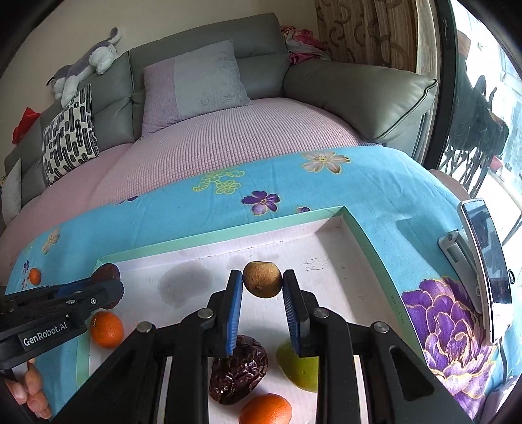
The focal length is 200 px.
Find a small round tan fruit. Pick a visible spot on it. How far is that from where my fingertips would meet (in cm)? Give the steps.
Where the fingertips would meet: pixel (261, 279), depth ≈ 12.9 cm
Small round tan fruit: pixel (262, 279), depth ≈ 11.6 cm
Forward = object depth − fingertip depth = 11.6 − 12.9 = -1.3 cm
Right of the fingertips ≈ 0.1 cm
Down from the fingertips ≈ -0.3 cm
Distance = √(forward² + right² + down²) = √((-1.3)² + 0.1² + (-0.3)²) = 1.3 cm
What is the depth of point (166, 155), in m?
0.398
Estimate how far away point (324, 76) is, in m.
0.495
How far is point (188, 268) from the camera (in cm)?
19.4
